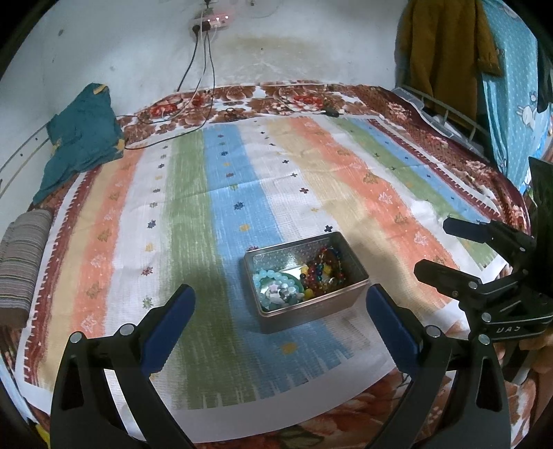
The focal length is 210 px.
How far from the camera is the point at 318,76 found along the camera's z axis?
94.1 centimetres

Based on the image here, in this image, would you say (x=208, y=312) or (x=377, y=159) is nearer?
(x=208, y=312)

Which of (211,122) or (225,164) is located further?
(211,122)

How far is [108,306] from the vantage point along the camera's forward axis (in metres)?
0.244

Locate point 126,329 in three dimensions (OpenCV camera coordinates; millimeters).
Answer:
(-63, 42, 63)

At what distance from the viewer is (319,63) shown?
2.886 ft

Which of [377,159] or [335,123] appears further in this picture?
[335,123]

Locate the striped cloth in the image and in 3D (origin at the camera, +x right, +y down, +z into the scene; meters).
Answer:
(194, 214), at (-0.171, -0.026, 0.397)

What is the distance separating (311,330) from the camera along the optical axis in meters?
0.254

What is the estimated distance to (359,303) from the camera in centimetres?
28.3

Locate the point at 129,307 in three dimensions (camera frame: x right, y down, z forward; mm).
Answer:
(-234, 123, 252)

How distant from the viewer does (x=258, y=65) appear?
2.705 feet

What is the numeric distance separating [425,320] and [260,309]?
0.837 ft

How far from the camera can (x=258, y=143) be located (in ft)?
1.970

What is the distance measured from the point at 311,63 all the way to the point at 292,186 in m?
0.898

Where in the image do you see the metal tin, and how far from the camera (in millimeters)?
(306, 282), 310 millimeters

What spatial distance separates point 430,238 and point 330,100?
2.681 feet

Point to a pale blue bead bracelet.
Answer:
(277, 288)

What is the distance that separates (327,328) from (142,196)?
0.477 metres

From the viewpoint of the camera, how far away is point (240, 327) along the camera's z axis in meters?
0.254
